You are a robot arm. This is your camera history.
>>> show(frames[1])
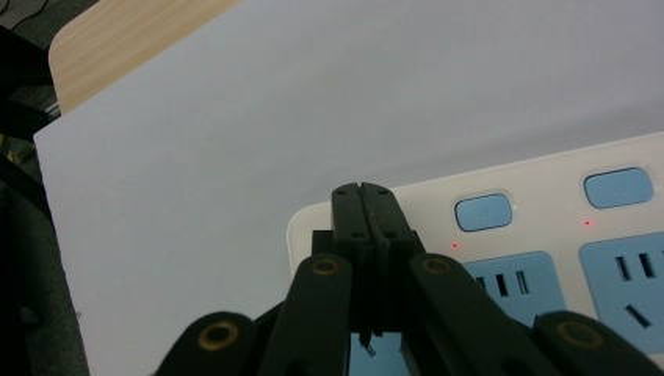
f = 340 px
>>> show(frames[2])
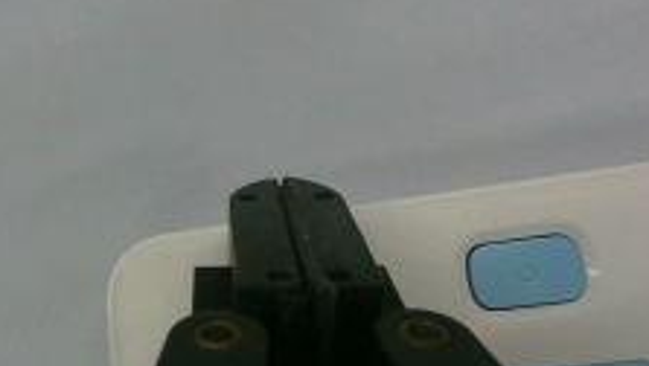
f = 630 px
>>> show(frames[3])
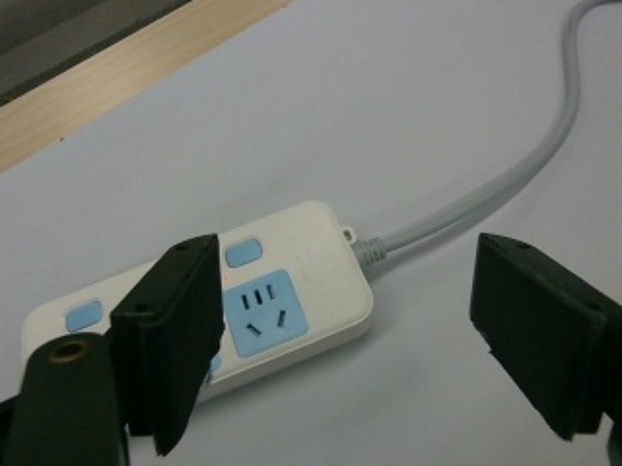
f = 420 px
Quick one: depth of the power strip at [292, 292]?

The power strip at [292, 292] lies at roughly 20.0 centimeters from the camera.

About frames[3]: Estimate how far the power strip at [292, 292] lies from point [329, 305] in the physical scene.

The vector from point [329, 305] to the power strip at [292, 292] has a length of 1.9 centimeters.

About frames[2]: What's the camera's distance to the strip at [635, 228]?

The depth at the strip at [635, 228] is 11.1 centimeters.

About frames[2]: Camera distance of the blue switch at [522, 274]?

The distance between the lens and the blue switch at [522, 274] is 11.0 centimeters.

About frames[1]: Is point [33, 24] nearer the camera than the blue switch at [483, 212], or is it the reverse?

Between the blue switch at [483, 212] and point [33, 24], the nearer to the camera turns out to be the blue switch at [483, 212].

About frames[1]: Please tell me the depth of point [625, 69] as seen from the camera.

Measured from the camera, point [625, 69] is 14.2 centimeters away.

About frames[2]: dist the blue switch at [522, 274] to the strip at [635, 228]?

The blue switch at [522, 274] and the strip at [635, 228] sit about 2.0 centimeters from each other.

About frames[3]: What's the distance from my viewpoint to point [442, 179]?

The distance between the camera and point [442, 179] comes out to 25.6 centimeters.

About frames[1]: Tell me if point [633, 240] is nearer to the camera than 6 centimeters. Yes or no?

no

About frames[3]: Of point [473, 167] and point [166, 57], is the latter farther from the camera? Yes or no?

yes

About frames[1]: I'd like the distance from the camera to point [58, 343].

Point [58, 343] lies at roughly 103.3 centimeters from the camera.

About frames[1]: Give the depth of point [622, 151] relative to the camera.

The depth of point [622, 151] is 11.1 centimeters.

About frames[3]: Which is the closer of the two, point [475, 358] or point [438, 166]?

Checking point [475, 358] against point [438, 166], the one with less depth is point [475, 358].

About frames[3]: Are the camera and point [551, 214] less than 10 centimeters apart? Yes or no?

no

